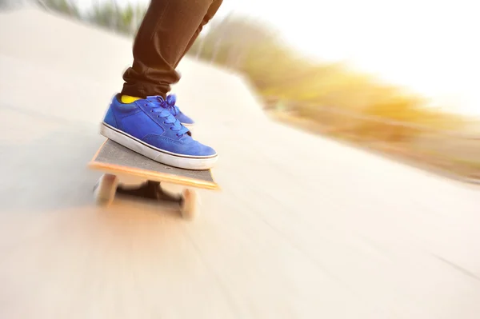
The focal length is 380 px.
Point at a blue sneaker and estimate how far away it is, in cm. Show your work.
Position in the image: (155, 133)
Edge pixels: (107, 110), (214, 163)
Apparent size = √((214 − 107)² + (163 − 110)²) = 119 px
True size ≈ 19.9 cm
Depth = focal length × true size ÷ apparent size = 380 × 19.9 ÷ 119 = 63.5 cm
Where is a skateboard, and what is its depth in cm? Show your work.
Position in the image: (149, 171)
Edge pixels: (88, 165), (218, 189)
Apparent size = √((218 − 88)² + (189 − 165)²) = 132 px
True size ≈ 21.2 cm
Depth = focal length × true size ÷ apparent size = 380 × 21.2 ÷ 132 = 61.0 cm
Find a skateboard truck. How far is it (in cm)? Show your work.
Position in the image: (144, 192)
Edge pixels: (94, 186), (196, 202)
Apparent size = √((196 − 94)² + (202 − 186)²) = 103 px
True size ≈ 17.7 cm
Depth = focal length × true size ÷ apparent size = 380 × 17.7 ÷ 103 = 65.3 cm
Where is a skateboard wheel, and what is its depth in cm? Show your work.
Position in the image: (106, 189)
Edge pixels: (100, 204), (110, 174)
Apparent size = √((110 − 100)² + (204 − 174)²) = 32 px
True size ≈ 5.1 cm
Depth = focal length × true size ÷ apparent size = 380 × 5.1 ÷ 32 = 60.6 cm
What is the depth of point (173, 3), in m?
0.592
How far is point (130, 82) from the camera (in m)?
0.668
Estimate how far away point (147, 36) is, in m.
0.615
